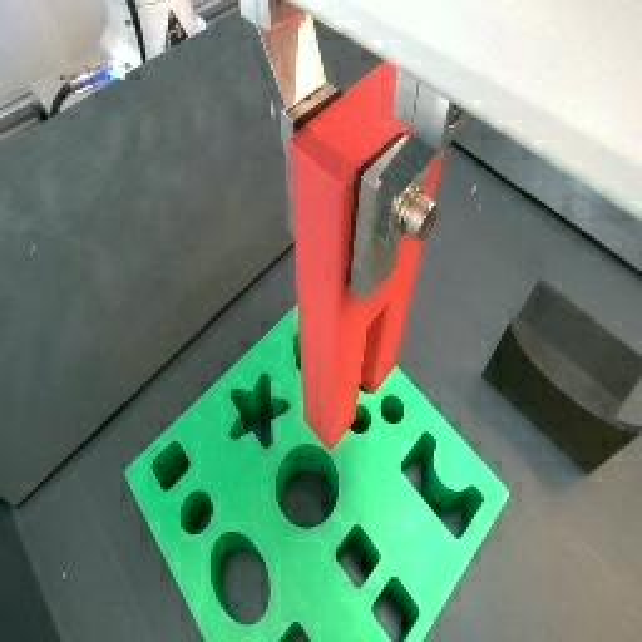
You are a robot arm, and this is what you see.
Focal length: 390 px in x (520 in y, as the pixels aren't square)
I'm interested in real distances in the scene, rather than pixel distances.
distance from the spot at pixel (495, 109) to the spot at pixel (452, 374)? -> 37.8 centimetres
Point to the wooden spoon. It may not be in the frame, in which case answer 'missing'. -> missing
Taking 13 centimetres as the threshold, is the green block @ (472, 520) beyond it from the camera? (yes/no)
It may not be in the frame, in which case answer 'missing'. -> Yes
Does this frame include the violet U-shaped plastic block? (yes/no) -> No
